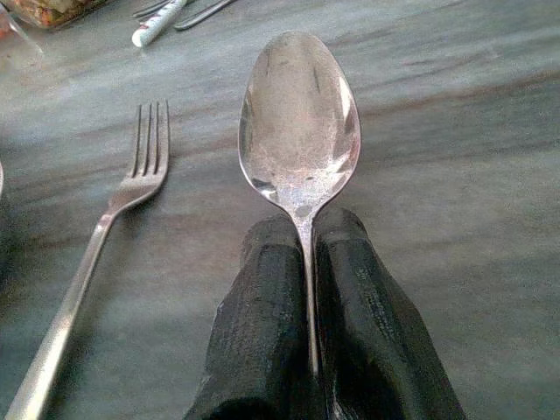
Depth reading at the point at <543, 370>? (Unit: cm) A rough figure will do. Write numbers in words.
Seven centimetres.

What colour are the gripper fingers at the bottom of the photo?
Black or very dark grey

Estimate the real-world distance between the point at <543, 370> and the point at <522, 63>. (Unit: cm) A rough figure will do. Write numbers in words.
Eleven centimetres.

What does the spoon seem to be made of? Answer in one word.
Metal

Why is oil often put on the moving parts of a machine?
Oil reduces friction, so the parts move smoothly and wear out more slowly.

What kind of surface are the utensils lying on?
They are on a greyish tabletop with a streaky pattern.

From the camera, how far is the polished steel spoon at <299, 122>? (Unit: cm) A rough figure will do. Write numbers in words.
Twelve centimetres.

